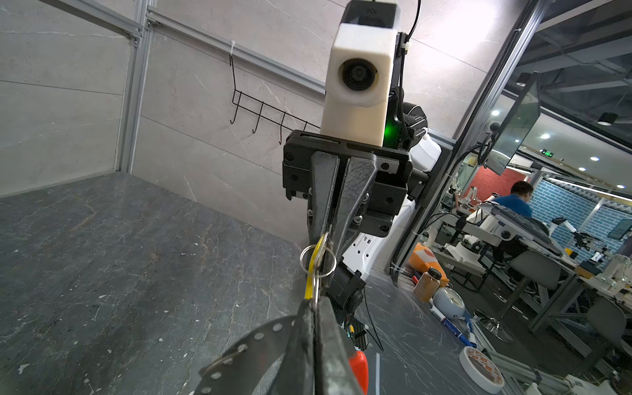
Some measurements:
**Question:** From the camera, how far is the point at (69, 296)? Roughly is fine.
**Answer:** 36 cm

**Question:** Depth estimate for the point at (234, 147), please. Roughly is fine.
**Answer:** 76 cm

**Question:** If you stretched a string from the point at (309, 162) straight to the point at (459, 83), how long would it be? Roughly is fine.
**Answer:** 71 cm

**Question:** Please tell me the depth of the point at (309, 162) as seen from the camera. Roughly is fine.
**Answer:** 17 cm

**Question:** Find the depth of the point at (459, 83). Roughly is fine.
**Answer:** 66 cm

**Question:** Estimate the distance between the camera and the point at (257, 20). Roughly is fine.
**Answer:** 66 cm

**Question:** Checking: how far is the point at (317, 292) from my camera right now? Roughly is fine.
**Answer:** 10 cm

